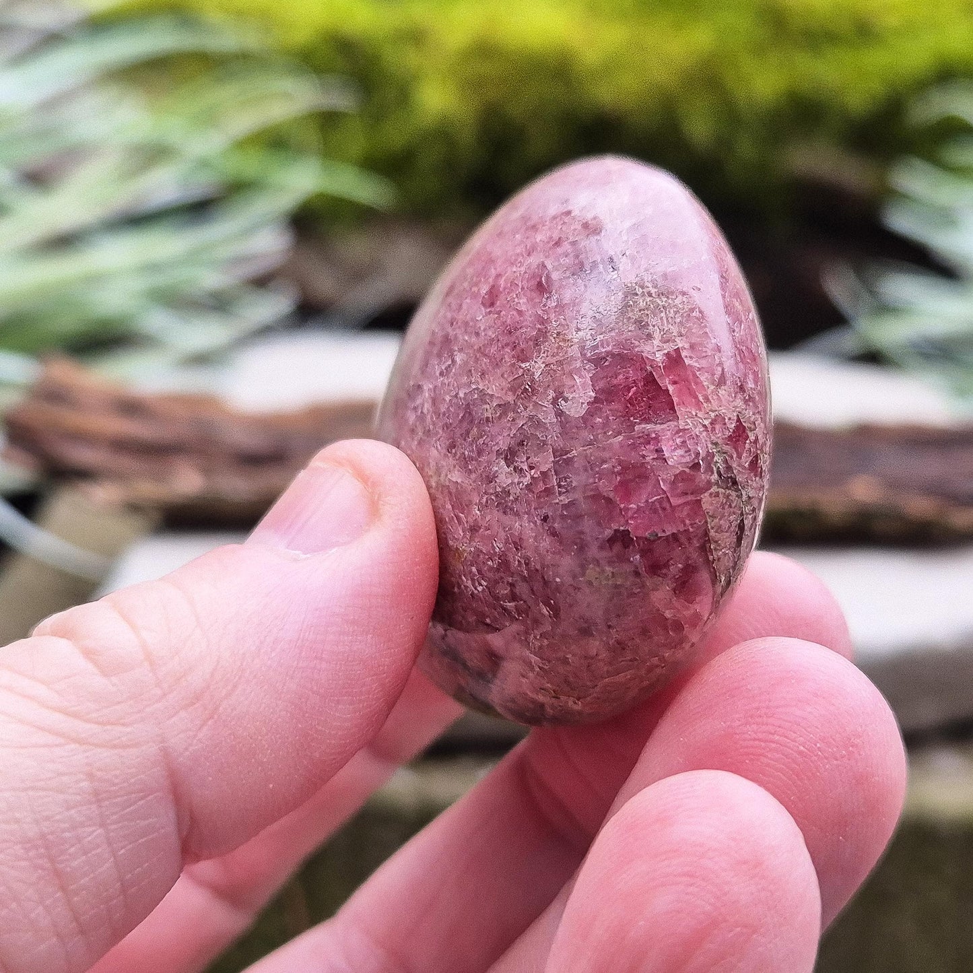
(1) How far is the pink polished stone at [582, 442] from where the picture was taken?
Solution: Around 11.2 cm
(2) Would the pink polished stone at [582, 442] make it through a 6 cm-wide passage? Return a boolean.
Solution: True
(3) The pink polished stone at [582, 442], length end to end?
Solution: Around 4.7 cm
